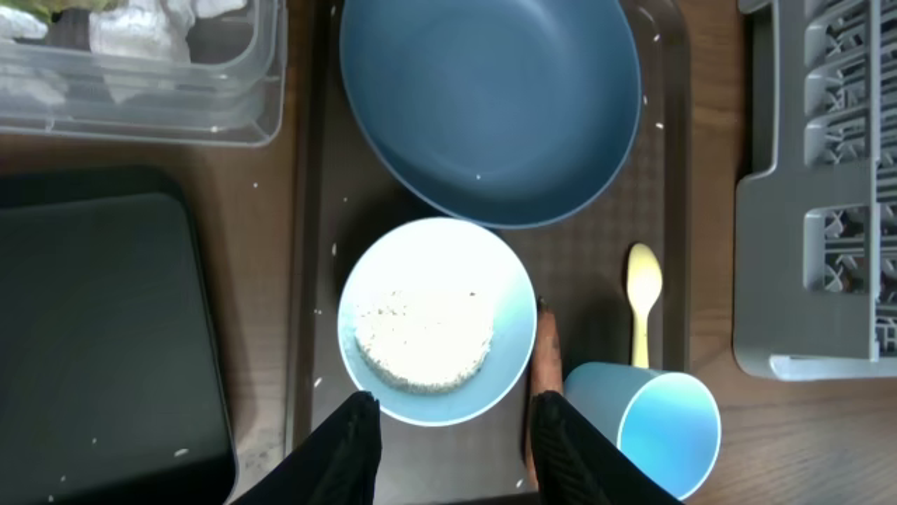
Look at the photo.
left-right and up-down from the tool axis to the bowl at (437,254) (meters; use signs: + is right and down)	-0.01, 0.06
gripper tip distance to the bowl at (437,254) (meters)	0.21
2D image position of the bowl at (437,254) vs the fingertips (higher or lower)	higher
